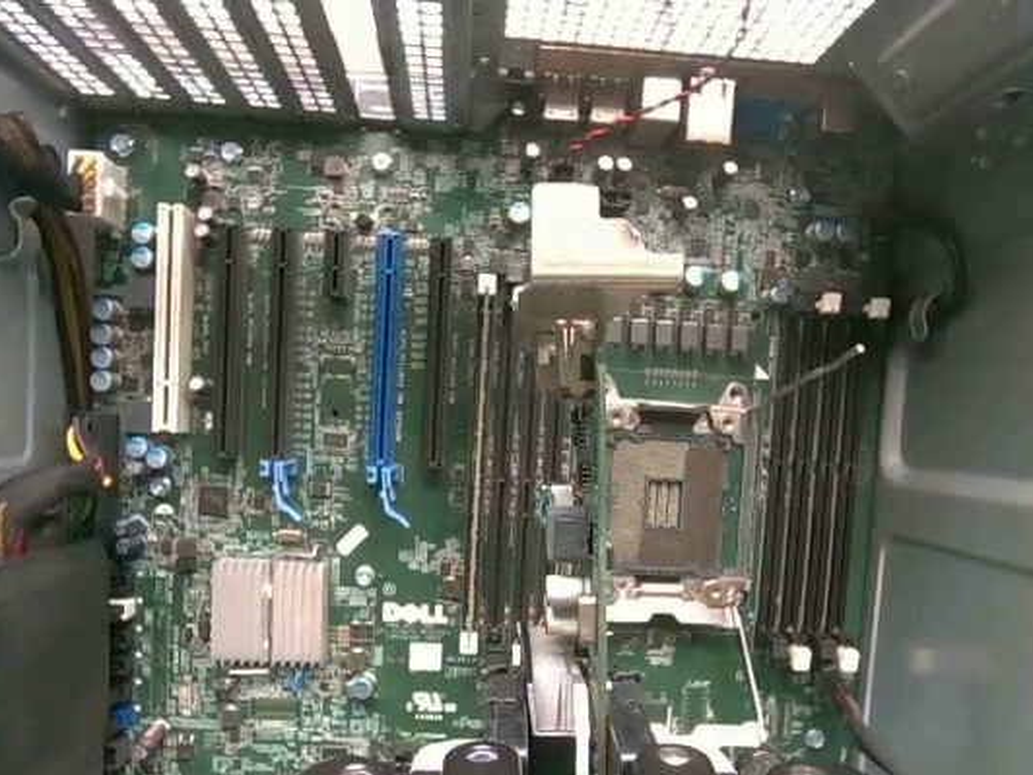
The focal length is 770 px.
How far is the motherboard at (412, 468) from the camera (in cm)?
30.9
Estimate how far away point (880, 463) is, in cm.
32.3
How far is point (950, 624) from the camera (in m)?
0.274
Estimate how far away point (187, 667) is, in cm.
30.8
